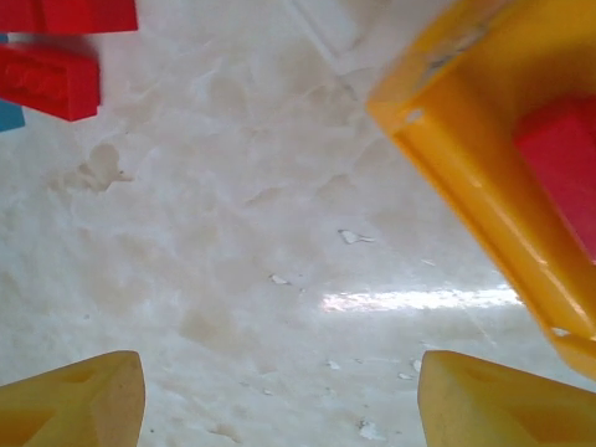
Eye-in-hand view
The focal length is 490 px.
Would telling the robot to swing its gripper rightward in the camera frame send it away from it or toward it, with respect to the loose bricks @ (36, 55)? Away from it
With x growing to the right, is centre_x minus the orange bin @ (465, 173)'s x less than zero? Yes
